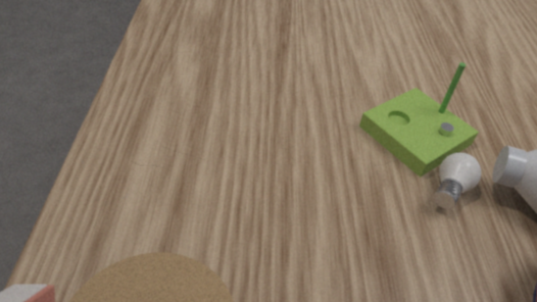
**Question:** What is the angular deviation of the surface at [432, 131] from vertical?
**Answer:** about 90 deg

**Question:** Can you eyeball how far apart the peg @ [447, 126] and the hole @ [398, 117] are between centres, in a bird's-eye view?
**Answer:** about 4 centimetres

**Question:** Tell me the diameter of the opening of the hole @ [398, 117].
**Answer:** about 2 centimetres

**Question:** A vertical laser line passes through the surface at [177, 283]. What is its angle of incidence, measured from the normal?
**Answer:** about 0 deg

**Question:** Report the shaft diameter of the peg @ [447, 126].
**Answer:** about 1 centimetre

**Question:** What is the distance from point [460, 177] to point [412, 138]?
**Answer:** about 6 centimetres

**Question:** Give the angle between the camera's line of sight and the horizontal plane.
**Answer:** about 45 deg

